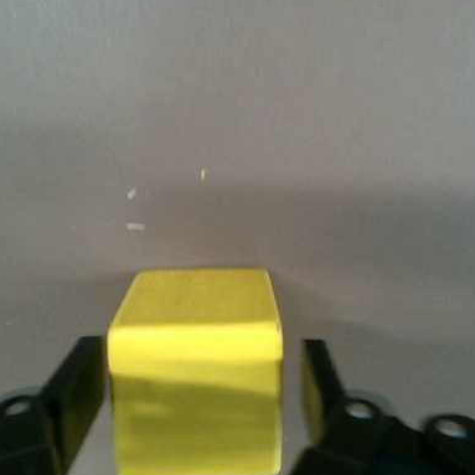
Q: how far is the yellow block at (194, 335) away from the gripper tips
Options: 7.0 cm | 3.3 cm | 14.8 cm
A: 3.3 cm
